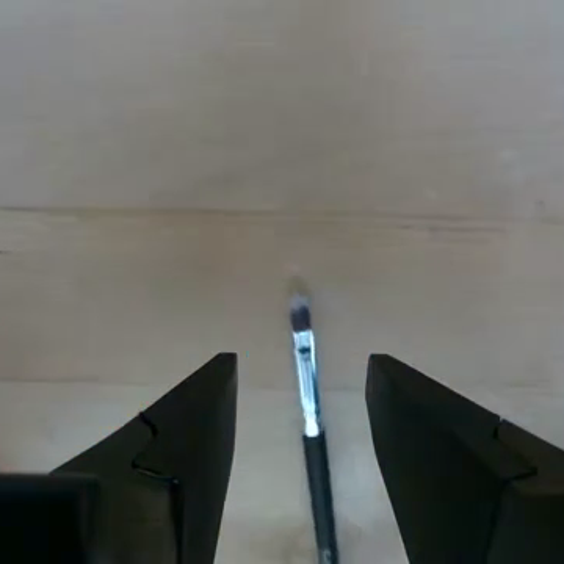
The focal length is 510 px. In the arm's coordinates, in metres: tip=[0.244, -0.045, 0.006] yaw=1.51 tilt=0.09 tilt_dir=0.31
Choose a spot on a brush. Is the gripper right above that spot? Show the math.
Brush: pixel (307, 415)
Where the gripper would land: (293, 336)
Offset right in the image ≈ 0.004 m
Offset up in the image ≈ -0.023 m
Image right, in the arm's axes = (cos(yaw), sin(yaw)) = (cos(1.51), sin(1.51)) = (0.061, 0.998)
Image up, in the arm's axes = (-sin(yaw), cos(yaw)) = (-0.998, 0.061)
Move = offset right * image right + offset up * image up = 0.004 * (0.061, 0.998) + (-0.023) * (-0.998, 0.061) = (0.023, 0.003) m
New position = tip + move = (0.244, -0.045) + (0.023, 0.003) = (0.267, -0.042) m
Length of the move = sqrt(0.023^2 + 0.003^2) = 0.023 m
Lined up (within 0.02 m)? 0.023 >= 0.02, so no
